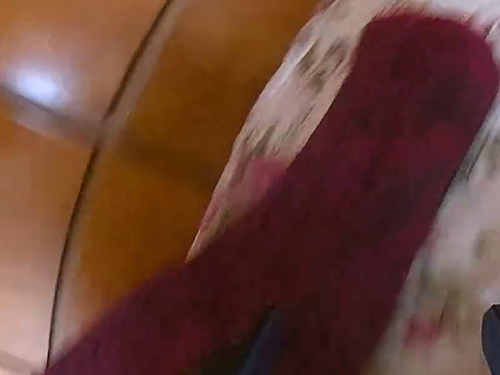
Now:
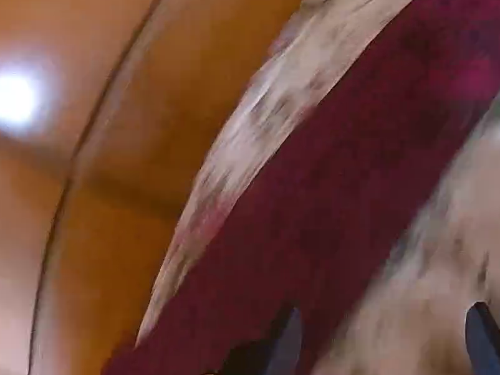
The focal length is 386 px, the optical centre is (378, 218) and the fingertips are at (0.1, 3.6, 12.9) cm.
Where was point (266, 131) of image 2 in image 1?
[318, 76]
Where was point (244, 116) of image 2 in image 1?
[291, 69]
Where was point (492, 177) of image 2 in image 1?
out of view
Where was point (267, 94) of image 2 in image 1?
[315, 46]
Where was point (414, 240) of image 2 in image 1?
out of view
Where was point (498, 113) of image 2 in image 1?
out of view
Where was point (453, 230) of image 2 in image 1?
out of view
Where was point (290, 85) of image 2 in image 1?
[341, 33]
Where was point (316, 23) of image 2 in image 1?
out of view
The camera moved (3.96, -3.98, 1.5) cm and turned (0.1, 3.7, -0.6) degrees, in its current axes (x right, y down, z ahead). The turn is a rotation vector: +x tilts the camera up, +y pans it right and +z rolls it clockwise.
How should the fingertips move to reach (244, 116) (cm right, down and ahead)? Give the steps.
Same point in image 1: (291, 69)
Lens distortion: too large to triangulate
Depth by eye ≈ 32.5 cm
Right of the camera ≈ -12.1 cm
Down from the camera ≈ -9.3 cm
From the fingertips = (right, down, depth) − fingertips = (-12.1, -9.3, 32.5) − (0.1, 3.6, 12.9) = (-12.2, -12.9, 19.6) cm
Between the fingers? no
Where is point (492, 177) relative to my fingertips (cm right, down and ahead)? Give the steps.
Same point in image 1: out of view, so can't triangulate
Depth by eye ≈ 13.8 cm
Right of the camera = (x − centre x) × depth / focal length = (492 − 378) × 13.8 / 386 = 4.1 cm
Down from the camera = (y − centre y) × depth / focal length = (177 − 218) × 13.8 / 386 = -1.5 cm
From the fingertips = (right, down, depth) − fingertips = (4.1, -1.5, 13.8) − (0.1, 3.6, 12.9) = (4.0, -5.1, 0.9) cm
Between the fingers? no
